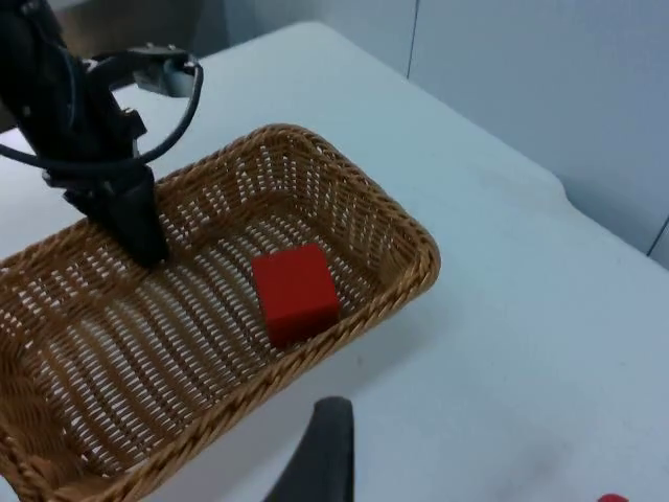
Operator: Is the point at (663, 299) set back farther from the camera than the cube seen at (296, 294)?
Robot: Yes.
